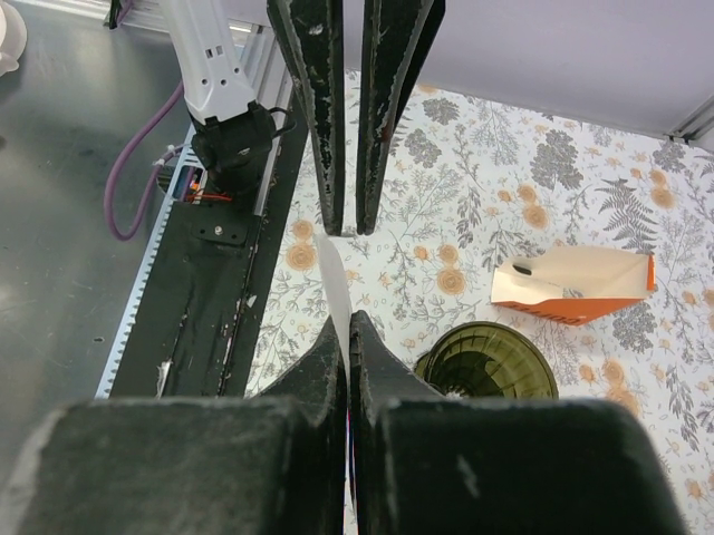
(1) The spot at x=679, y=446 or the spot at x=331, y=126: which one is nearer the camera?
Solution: spot at x=331, y=126
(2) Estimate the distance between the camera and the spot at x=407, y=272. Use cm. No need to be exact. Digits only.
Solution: 59
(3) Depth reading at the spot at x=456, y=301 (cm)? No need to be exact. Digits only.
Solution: 58
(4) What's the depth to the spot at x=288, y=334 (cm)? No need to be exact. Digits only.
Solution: 53
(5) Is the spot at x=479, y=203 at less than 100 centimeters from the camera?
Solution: yes
